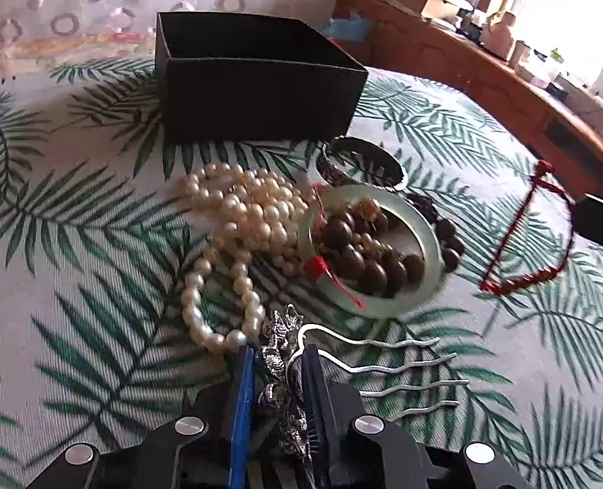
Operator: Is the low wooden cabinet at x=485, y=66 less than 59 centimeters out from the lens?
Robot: no
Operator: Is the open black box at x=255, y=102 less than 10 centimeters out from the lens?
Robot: no
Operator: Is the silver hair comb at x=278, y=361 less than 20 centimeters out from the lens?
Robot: yes
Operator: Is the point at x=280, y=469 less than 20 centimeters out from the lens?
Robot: yes
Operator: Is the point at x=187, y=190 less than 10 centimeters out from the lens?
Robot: no
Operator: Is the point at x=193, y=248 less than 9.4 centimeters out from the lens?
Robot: no
